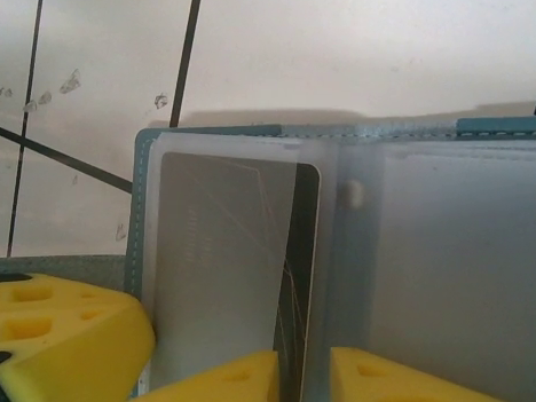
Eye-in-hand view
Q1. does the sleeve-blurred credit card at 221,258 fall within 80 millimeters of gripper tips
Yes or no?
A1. yes

